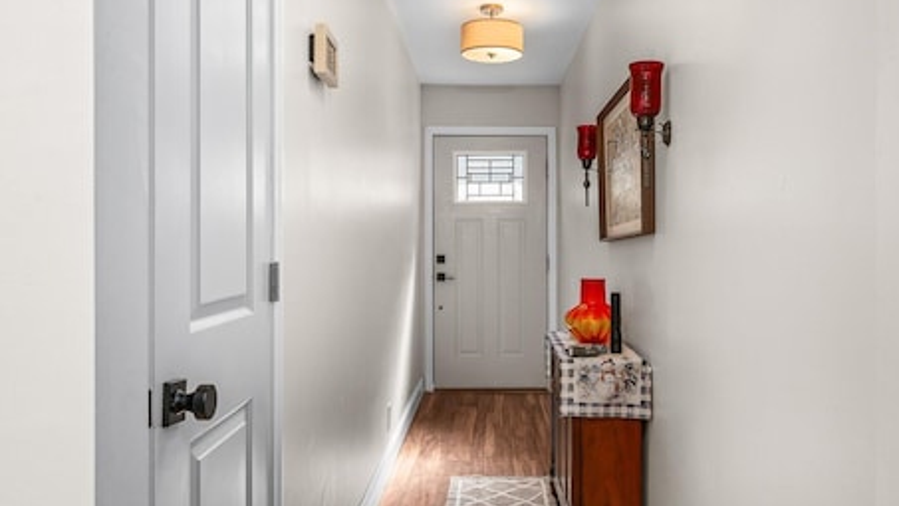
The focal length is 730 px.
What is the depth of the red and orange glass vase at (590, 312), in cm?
286.3
